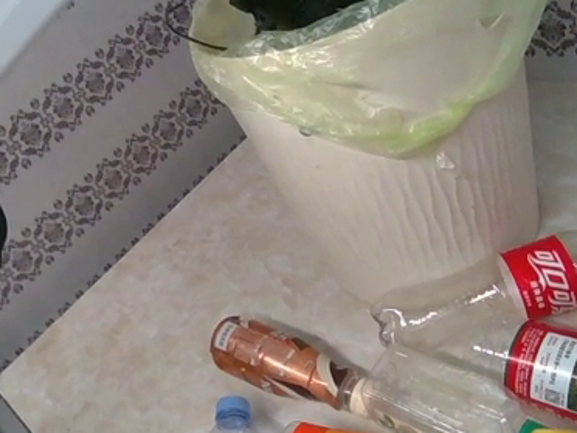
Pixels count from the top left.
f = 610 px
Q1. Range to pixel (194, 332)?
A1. 68.5 centimetres

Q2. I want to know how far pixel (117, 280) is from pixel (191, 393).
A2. 26.3 centimetres

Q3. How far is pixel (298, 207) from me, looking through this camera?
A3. 56.7 centimetres

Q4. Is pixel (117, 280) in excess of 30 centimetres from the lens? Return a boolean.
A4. True

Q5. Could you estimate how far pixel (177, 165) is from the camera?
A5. 97.5 centimetres

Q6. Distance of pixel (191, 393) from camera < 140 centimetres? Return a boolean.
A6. True

